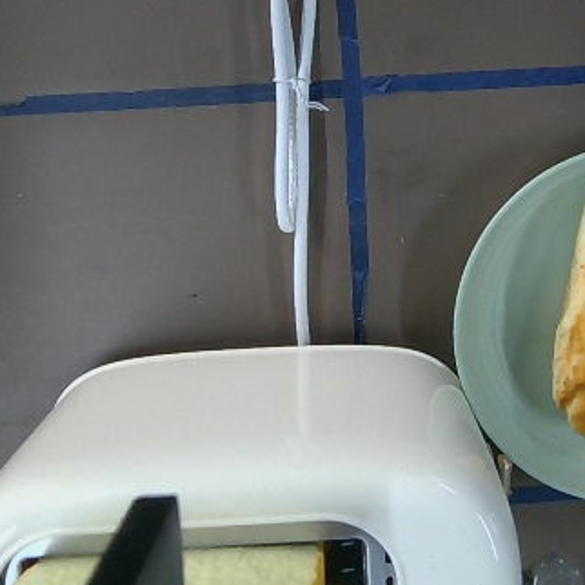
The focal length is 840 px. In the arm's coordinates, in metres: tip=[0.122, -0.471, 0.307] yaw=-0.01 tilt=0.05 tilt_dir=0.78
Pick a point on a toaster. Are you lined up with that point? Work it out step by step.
Toaster: pixel (258, 440)
Going straight down, the gripper lands at: (375, 277)
Offset right in the picture ≈ -0.054 m
Offset up in the picture ≈ -0.050 m
Picture right, in the arm's axes = (cos(yaw), sin(yaw)) = (cos(-0.01), sin(-0.01)) = (1.000, -0.010)
Picture up, in the arm's axes = (-sin(yaw), cos(yaw)) = (0.010, 1.000)
Move = offset right · picture right + offset up · picture up = -0.054 · (1.000, -0.010) + (-0.050) · (0.010, 1.000) = (-0.054, -0.049) m
Target = tip + move = (0.122, -0.471) + (-0.054, -0.049) = (0.068, -0.520) m
Distance to move = √((-0.054)² + (-0.049)²) = 0.073 m
Lined up (within 0.02 m)? 0.073 ≥ 0.02, so no
